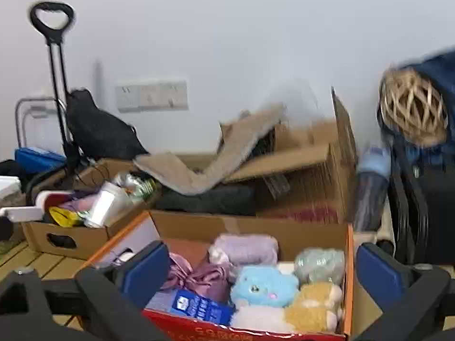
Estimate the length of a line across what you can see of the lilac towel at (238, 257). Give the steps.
Physical span ≈ 9.7 cm
Edges: (207, 257), (278, 257)
Span in pixels = 278 − 207 = 71 px
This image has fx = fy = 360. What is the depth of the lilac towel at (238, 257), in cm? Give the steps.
Depth = focal length × physical span / span in pixels = 360 × 9.7 / 71 = 49.2 cm
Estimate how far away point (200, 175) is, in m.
0.69
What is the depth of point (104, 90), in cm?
110.6
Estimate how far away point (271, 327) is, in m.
0.33
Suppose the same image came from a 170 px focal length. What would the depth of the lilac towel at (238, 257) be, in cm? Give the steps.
Depth = focal length × physical span / span in pixels = 170 × 9.7 / 71 = 23.2 cm
